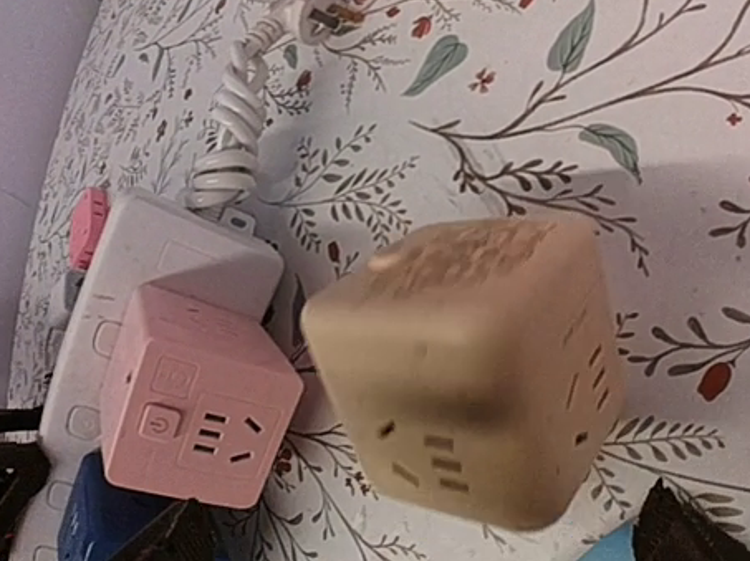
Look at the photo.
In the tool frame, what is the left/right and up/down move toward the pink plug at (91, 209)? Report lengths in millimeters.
In gripper coordinates, pointing the fingers straight at the pink plug at (91, 209) calls for a shift of 275 mm to the left and 66 mm down.
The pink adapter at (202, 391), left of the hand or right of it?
Going by the photo, left.
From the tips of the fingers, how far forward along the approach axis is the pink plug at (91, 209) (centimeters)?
Around 33.4 cm to go.
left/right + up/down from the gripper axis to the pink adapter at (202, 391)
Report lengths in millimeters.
It's 71 mm to the left and 29 mm down.
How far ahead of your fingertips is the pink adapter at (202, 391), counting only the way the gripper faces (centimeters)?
7.3 cm in the pointing direction.
